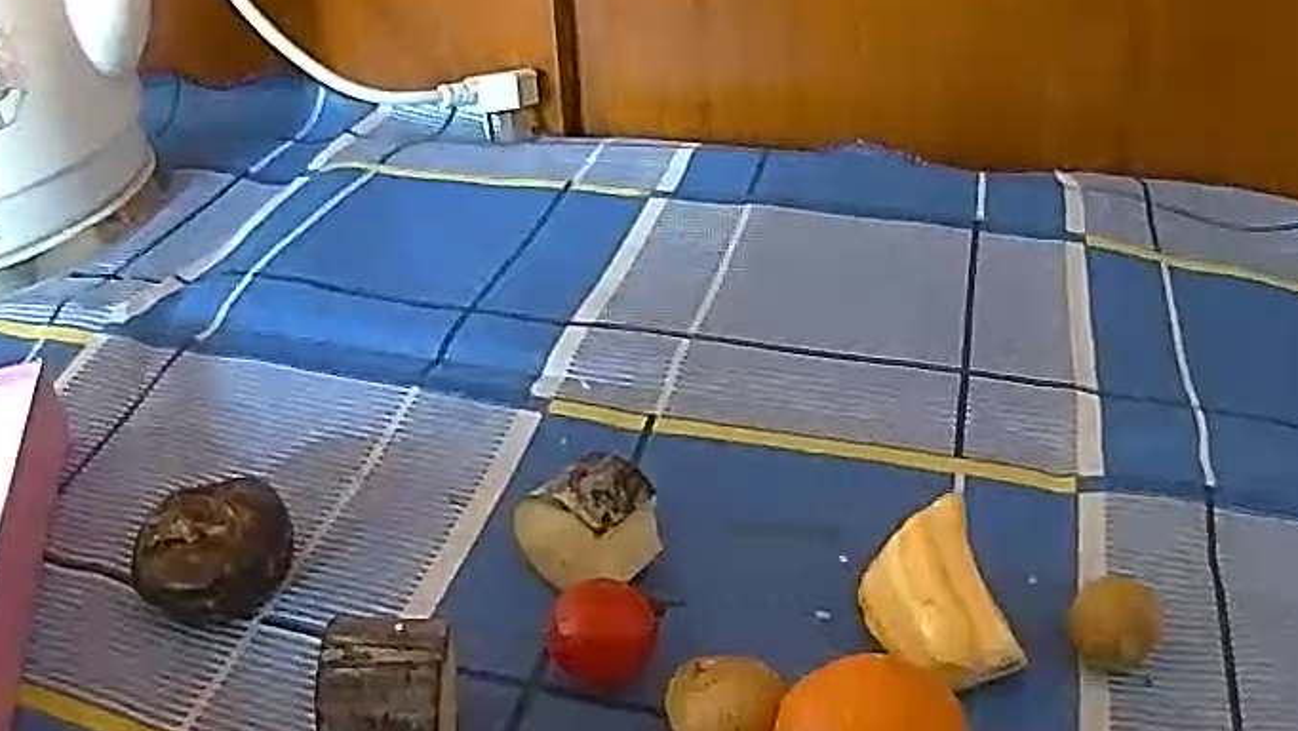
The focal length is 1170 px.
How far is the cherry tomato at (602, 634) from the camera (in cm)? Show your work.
Real span ~ 2.7 cm
Opposite edges: (602, 579), (602, 695)
Apparent span = 695 - 579 = 116 px
Depth = focal length * real span / apparent span = 1170 * 2.7 / 116 = 27.2 cm
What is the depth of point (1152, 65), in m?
0.48
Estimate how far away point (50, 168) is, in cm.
42.6
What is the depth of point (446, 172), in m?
0.50
